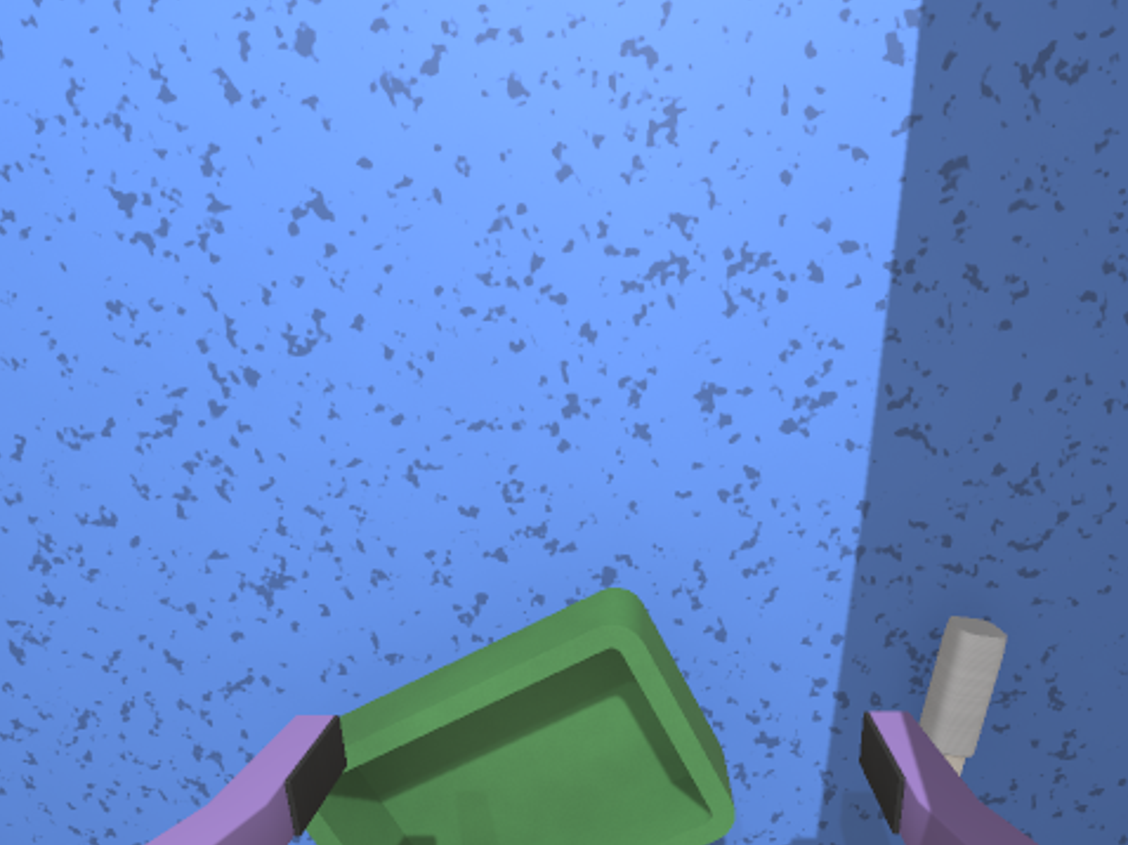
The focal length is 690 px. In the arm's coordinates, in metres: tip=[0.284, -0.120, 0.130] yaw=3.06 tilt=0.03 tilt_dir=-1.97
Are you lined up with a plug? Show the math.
Plug: at (961, 688)
Where the gripper would land: (610, 640)
Error right in the image ≈ 0.101 m
Error up in the image ≈ -0.023 m
Image right, in the arm's axes = (cos(yaw), sin(yaw)) = (cos(3.06), sin(3.06)) = (-0.997, 0.082)
Image up, in the arm's axes = (-sin(yaw), cos(yaw)) = (-0.082, -0.997)
Move = error right * image right + error up * image up = 0.101 * (-0.997, 0.082) + (-0.023) * (-0.082, -0.997) = (-0.099, 0.031) m
New position = tip + move = (0.284, -0.120) + (-0.099, 0.031) = (0.185, -0.089) m
Distance to move = sqrt((-0.099)^2 + 0.031^2) = 0.104 m
Lined up (within 0.02 m)? 0.104 >= 0.02, so no
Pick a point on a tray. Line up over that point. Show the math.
Tray: at (522, 780)
Where the gripper would land: (610, 640)
Error right in the image ≈ -0.031 m
Error up in the image ≈ -0.061 m
Image right, in the arm's axes = (cos(yaw), sin(yaw)) = (cos(3.06), sin(3.06)) = (-0.997, 0.082)
Image up, in the arm's axes = (-sin(yaw), cos(yaw)) = (-0.082, -0.997)
Move = error right * image right + error up * image up = -0.031 * (-0.997, 0.082) + (-0.061) * (-0.082, -0.997) = (0.036, 0.058) m
New position = tip + move = (0.284, -0.120) + (0.036, 0.058) = (0.320, -0.062) m
Distance to move = sqrt(0.036^2 + 0.058^2) = 0.068 m
Lined up before moving (within 0.02 m)? 0.068 >= 0.02, so no
